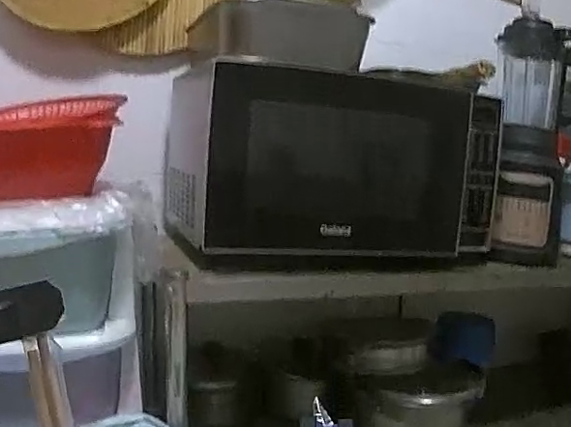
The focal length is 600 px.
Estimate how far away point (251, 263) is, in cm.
82.1
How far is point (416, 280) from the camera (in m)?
0.879
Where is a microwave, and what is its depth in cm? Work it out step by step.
Pixel: (294, 163)
Edge pixels: (323, 259), (340, 71)
Size in the image = sqrt((340 - 323)^2 + (259 - 71)^2) = 189 px
Real size ≈ 26.2 cm
Distance from the camera = focal length * real size / size in the image = 600 * 26.2 / 189 = 83.2 cm
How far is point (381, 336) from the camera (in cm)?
109.8
